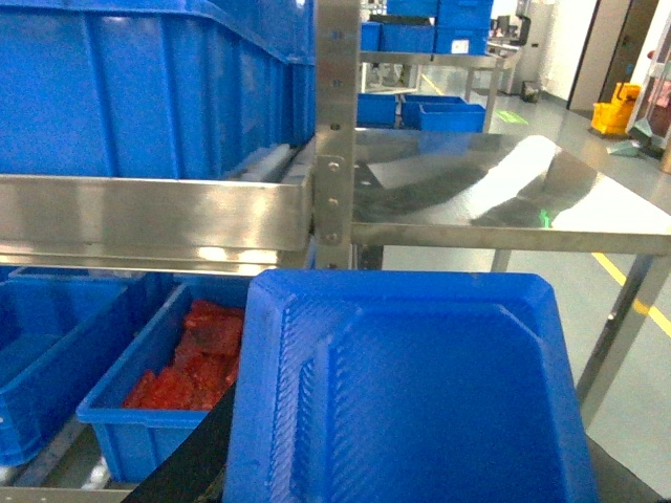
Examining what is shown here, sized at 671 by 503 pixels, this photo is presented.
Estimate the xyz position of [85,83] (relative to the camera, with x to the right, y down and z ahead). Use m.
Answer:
(-0.232, -0.161, 0.377)

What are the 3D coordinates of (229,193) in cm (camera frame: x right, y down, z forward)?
(-11.3, -6.7, 41.3)

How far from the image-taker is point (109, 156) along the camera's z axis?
399 mm

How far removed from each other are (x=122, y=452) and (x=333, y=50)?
0.70 metres

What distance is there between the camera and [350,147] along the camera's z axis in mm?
527

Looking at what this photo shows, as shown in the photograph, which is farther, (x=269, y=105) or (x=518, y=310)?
(x=269, y=105)

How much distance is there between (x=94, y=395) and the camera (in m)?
0.69

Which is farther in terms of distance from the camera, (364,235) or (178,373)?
(178,373)

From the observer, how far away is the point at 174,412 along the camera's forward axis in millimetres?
669

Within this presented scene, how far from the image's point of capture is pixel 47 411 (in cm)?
78.1

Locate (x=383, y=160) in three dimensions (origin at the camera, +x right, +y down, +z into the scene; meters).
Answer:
(0.084, -0.224, 0.938)

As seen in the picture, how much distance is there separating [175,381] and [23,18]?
2.126ft

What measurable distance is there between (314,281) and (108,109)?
1.308 feet

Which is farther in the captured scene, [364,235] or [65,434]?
[65,434]

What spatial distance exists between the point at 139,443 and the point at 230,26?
25.19 inches

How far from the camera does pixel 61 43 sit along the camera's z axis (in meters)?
0.36

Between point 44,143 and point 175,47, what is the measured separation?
15.9 cm

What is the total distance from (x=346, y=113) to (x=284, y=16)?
1.355ft

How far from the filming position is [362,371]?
7.1 centimetres

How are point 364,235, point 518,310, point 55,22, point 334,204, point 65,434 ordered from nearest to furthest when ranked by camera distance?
point 518,310 → point 55,22 → point 334,204 → point 364,235 → point 65,434

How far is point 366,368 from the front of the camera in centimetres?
7.1

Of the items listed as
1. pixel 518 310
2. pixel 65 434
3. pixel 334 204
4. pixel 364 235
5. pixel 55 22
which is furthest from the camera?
pixel 65 434

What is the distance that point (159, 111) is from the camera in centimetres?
38.8
